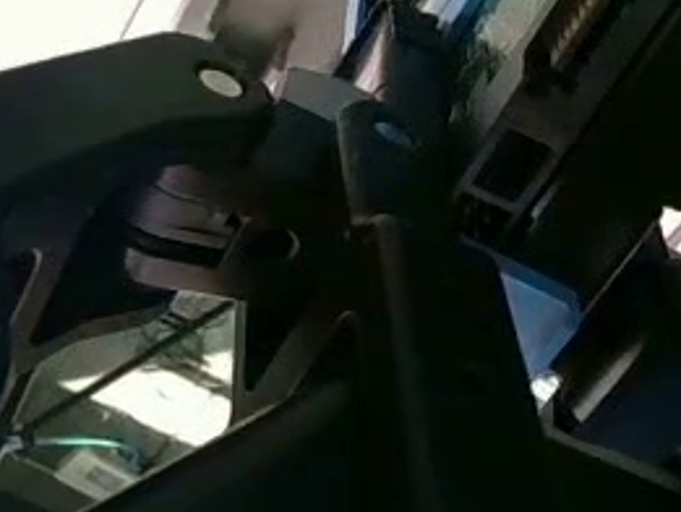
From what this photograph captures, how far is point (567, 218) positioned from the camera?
118mm

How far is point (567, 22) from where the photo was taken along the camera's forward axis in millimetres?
110

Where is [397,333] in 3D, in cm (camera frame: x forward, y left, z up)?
(8.5, -0.5, -0.6)

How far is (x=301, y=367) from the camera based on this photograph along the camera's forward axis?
0.101m

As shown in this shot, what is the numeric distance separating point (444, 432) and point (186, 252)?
44mm

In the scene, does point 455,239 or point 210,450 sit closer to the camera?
point 210,450

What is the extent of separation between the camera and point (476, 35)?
0.138 meters

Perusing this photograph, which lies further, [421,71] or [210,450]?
[421,71]

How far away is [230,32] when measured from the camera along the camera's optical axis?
1.586 ft

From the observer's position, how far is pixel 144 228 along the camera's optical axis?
0.109 metres

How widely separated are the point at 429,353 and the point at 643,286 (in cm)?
5.1

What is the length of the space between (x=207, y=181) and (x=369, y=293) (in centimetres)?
2.6

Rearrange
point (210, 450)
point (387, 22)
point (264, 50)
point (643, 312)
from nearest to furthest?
point (210, 450) → point (643, 312) → point (387, 22) → point (264, 50)

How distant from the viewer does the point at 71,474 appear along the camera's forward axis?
1.874 metres

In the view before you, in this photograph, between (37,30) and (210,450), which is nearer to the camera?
(210,450)

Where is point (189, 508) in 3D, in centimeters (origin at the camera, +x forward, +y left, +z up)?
(7.1, 1.0, -1.7)

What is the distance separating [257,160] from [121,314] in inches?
0.84

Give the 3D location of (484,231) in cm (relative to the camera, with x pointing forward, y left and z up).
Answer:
(12.0, -1.7, 0.3)

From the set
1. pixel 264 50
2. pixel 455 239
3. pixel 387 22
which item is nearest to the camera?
pixel 455 239

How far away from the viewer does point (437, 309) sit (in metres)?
0.088

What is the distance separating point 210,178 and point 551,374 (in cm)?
5.1

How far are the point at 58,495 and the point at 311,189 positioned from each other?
193.3 centimetres

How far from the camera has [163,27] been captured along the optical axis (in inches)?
19.46
